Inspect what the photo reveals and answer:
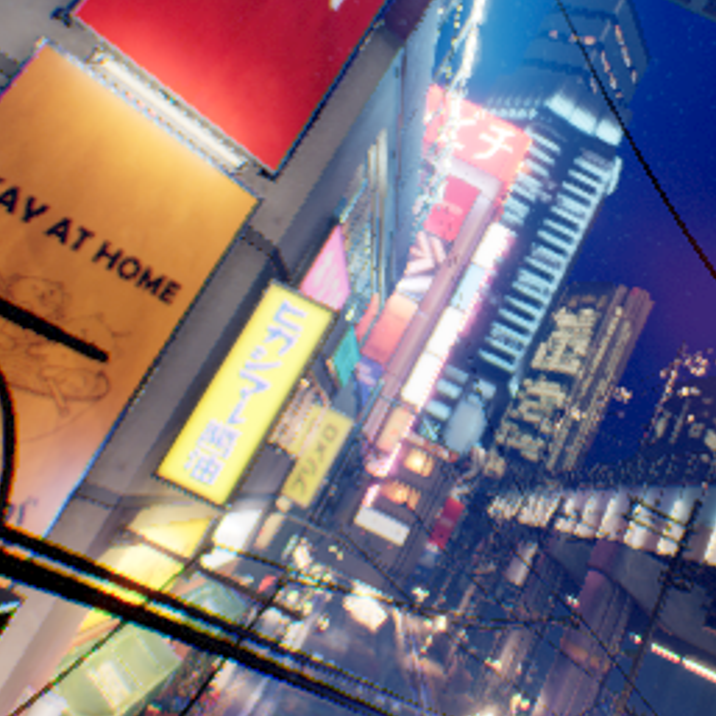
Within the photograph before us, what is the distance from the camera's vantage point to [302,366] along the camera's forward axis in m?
11.2

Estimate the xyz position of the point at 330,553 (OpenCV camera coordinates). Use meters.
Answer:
(-1.35, 15.91, 83.38)

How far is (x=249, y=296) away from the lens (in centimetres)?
1077

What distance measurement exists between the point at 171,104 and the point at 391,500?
75.9 m

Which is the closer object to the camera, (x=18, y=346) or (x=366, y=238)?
(x=18, y=346)

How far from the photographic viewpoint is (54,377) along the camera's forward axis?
9.41 m

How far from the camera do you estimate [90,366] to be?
9.58 metres

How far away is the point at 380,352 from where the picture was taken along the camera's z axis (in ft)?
193

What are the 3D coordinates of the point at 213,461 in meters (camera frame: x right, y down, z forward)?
(-1.49, 1.05, 11.15)

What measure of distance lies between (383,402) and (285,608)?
4881 cm

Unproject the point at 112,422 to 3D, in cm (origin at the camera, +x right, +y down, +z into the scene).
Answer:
(-227, 51, 988)

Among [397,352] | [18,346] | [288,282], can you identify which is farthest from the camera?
[397,352]

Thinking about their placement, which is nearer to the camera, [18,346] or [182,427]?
[18,346]

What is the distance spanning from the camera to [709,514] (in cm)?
2916

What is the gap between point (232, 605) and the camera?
23222 mm

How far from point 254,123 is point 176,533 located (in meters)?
7.57

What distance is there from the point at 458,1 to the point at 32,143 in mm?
7445

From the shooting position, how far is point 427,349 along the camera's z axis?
61513 millimetres

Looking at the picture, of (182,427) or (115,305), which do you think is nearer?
(115,305)

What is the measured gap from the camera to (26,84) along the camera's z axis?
8.52 meters

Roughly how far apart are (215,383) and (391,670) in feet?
129

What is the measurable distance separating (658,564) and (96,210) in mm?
31361

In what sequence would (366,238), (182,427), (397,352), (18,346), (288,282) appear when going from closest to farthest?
1. (18,346)
2. (182,427)
3. (288,282)
4. (366,238)
5. (397,352)
